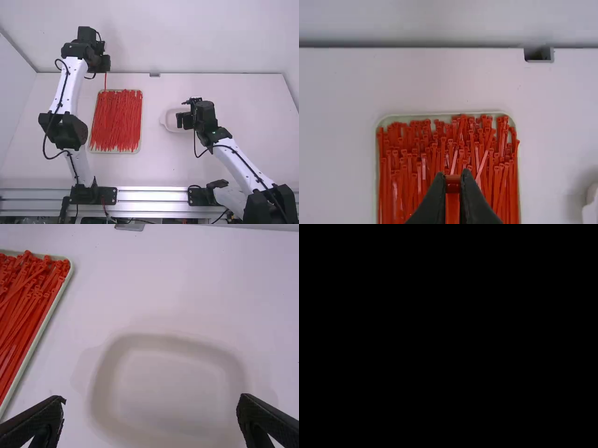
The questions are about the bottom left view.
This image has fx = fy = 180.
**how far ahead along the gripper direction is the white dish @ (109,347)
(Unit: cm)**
About 15 cm along the axis.

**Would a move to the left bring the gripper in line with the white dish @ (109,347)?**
Yes

